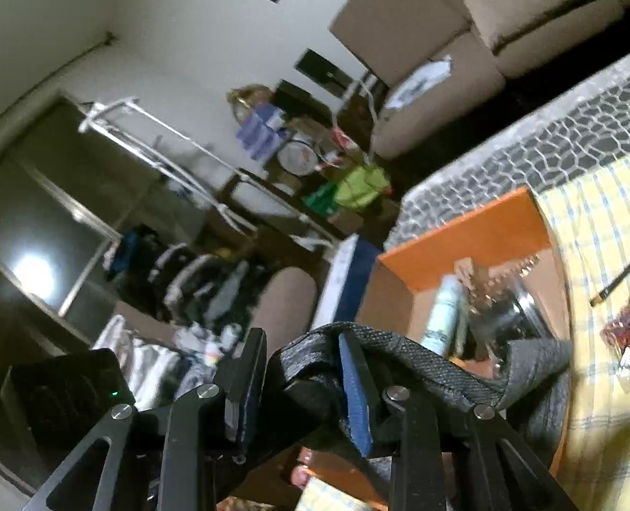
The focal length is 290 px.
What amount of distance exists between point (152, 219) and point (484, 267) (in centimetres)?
169.3

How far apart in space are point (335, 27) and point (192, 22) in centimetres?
106.5

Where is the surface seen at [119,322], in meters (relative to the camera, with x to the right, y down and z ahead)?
(-0.623, 0.213, 0.766)

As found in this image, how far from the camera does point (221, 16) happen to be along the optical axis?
1362 millimetres

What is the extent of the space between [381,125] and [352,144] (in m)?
0.241

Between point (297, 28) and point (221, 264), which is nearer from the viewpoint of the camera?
point (221, 264)

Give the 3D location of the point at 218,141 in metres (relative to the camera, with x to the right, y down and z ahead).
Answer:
(-0.635, -0.768, 1.764)

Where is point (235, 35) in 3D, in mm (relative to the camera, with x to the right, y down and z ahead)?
(-498, -1452, 1461)

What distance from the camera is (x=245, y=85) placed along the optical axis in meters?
1.735

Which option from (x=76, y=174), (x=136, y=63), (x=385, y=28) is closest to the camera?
(x=385, y=28)

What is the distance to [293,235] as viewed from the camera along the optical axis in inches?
60.09

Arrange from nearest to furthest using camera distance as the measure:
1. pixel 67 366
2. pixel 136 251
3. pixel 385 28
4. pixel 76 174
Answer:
pixel 67 366 < pixel 136 251 < pixel 385 28 < pixel 76 174

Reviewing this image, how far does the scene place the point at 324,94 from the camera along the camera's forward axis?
5.509 ft

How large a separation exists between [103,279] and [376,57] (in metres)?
1.851

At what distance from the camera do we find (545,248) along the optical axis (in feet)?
0.841

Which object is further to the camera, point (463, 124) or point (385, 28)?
point (385, 28)

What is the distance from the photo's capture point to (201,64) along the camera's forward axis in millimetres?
1687

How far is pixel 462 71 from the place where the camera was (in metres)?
0.724

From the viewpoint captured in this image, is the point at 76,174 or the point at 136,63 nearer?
the point at 76,174

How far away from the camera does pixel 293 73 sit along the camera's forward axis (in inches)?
62.77

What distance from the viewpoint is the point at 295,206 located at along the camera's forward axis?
133.8 centimetres

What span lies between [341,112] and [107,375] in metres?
1.167

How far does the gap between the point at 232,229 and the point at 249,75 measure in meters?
1.209
